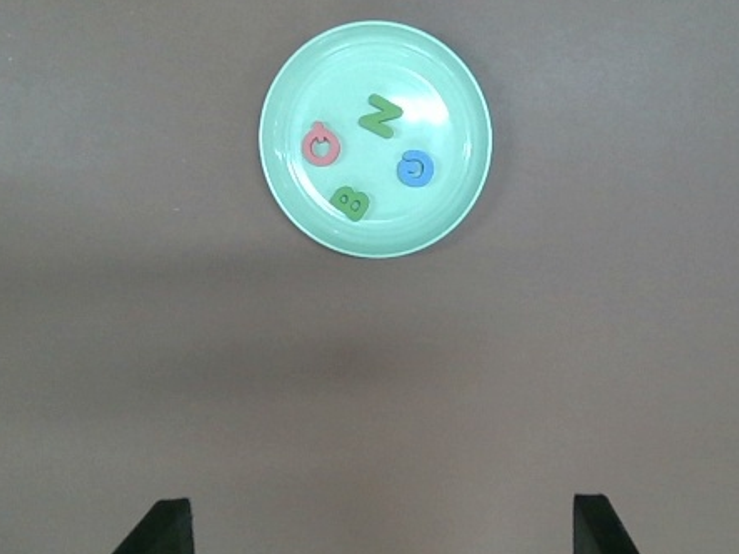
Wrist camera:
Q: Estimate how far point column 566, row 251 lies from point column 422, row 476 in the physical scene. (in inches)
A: 10.1 in
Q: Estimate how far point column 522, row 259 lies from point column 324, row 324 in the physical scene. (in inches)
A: 7.6 in
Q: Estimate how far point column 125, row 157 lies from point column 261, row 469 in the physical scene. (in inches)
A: 12.6 in
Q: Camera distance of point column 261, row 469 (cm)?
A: 64.3 cm
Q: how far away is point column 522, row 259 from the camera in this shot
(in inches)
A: 22.8 in
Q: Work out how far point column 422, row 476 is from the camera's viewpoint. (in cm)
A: 62.8 cm
